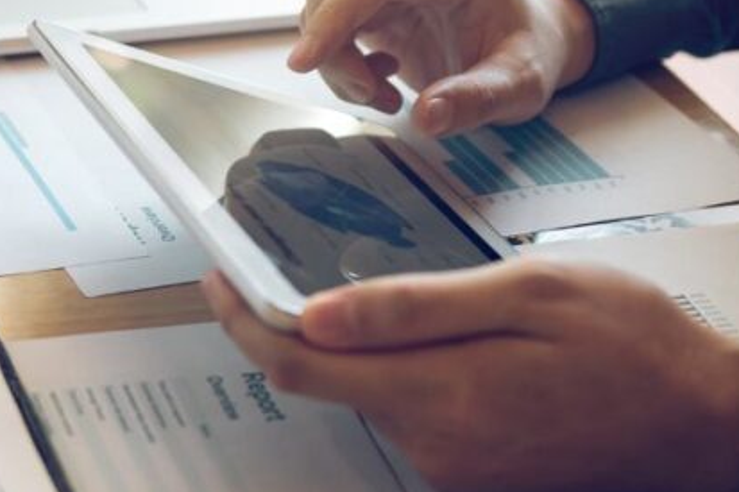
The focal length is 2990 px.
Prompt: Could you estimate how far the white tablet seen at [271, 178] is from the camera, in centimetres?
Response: 97.2 centimetres

